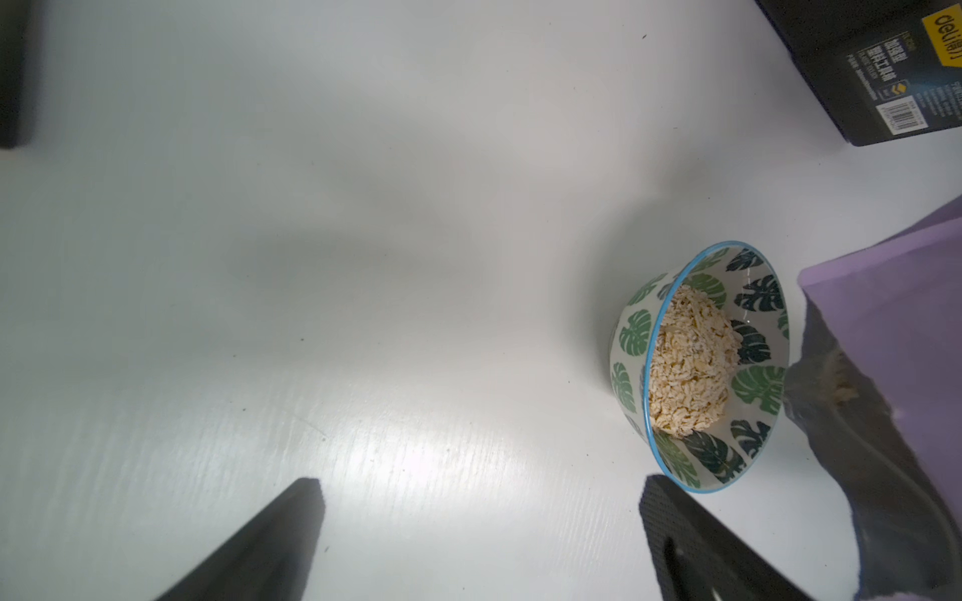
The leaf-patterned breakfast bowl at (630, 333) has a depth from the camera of 16.9 centimeters.
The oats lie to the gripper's right.
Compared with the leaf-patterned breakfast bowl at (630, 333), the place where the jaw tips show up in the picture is lower.
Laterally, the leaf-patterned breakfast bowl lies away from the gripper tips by 7.6 centimeters to the right.
